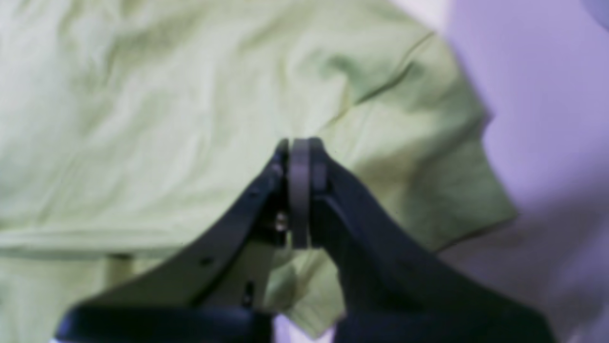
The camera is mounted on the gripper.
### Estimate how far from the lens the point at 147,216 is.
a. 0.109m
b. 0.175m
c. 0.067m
b

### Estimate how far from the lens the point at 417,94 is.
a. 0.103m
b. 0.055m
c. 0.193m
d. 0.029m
c

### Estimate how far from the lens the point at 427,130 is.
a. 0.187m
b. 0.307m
a

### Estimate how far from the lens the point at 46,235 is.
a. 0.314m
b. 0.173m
b

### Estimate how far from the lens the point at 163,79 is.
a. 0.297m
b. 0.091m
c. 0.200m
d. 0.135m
c

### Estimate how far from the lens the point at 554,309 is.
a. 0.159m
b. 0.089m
a

